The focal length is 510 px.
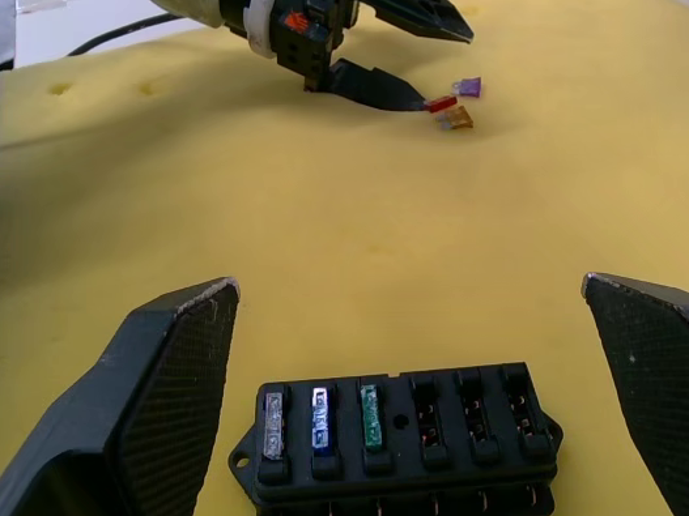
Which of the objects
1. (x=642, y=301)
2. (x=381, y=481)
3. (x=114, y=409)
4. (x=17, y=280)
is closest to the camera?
(x=114, y=409)

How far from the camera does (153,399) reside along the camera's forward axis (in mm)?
66

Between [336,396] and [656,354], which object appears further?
[336,396]

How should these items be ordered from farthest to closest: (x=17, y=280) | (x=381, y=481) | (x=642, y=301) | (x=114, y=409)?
1. (x=17, y=280)
2. (x=381, y=481)
3. (x=642, y=301)
4. (x=114, y=409)

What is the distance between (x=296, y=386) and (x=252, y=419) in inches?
1.36

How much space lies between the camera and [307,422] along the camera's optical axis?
169 mm

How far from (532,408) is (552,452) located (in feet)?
0.049

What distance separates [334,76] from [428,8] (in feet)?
0.258

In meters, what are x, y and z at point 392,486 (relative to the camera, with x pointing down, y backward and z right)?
(0.070, -0.158, 0.015)

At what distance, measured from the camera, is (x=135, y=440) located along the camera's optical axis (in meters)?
0.062

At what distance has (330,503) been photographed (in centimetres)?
16.3

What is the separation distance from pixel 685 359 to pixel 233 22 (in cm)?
32.3

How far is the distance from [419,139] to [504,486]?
0.670ft

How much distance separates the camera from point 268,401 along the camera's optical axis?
0.561ft

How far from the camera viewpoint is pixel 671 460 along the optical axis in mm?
76

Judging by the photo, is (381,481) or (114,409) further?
(381,481)

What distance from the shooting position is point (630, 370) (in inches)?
3.47

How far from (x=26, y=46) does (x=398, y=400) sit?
438 mm

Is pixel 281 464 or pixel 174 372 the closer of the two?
pixel 174 372

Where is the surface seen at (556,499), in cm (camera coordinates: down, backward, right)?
(7.9, -16.8, 6.9)

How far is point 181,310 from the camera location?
3.09 inches

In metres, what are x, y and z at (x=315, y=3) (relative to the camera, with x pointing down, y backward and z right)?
(-0.147, -0.296, -0.016)

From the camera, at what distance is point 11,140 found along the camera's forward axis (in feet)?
1.123
